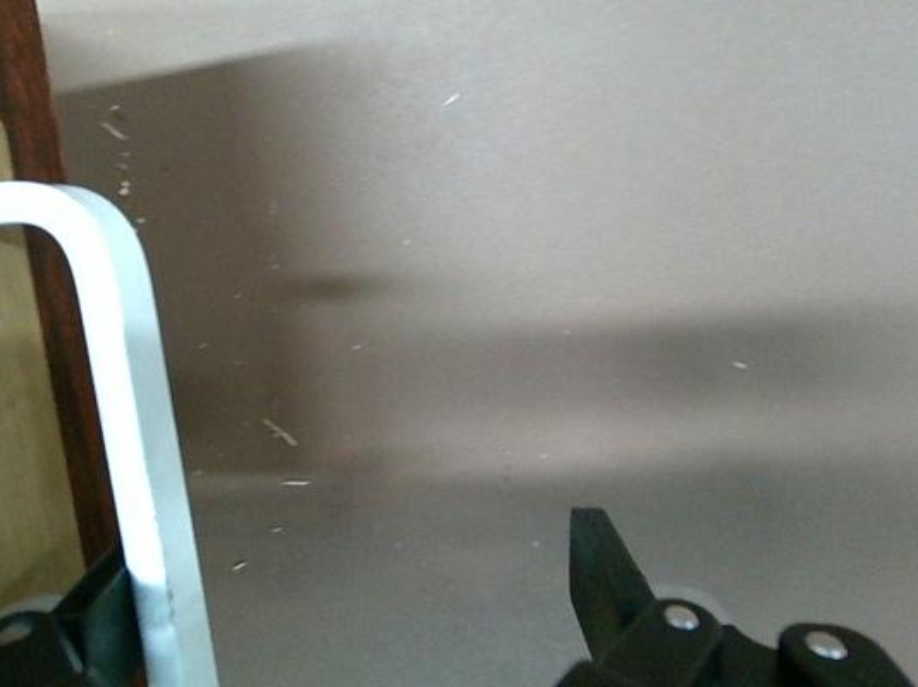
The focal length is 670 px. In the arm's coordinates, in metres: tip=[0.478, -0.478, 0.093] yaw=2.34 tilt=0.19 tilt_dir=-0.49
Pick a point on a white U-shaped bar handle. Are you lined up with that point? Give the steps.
White U-shaped bar handle: at (122, 413)
Going straight down, the gripper lands at: (437, 403)
Gap right in the image ~ -0.030 m
Gap up in the image ~ 0.048 m
Image right, in the arm's axes = (cos(yaw), sin(yaw)) = (cos(2.34), sin(2.34)) = (-0.696, 0.718)
Image up, in the arm's axes = (-sin(yaw), cos(yaw)) = (-0.718, -0.696)
Move = gap right * image right + gap up * image up = -0.030 * (-0.696, 0.718) + 0.048 * (-0.718, -0.696) = (-0.014, -0.055) m
New position = tip + move = (0.478, -0.478) + (-0.014, -0.055) = (0.464, -0.533) m
Distance to move = sqrt((-0.014)**2 + (-0.055)**2) = 0.057 m
Lined up (within 0.02 m)? 0.057 >= 0.02, so no
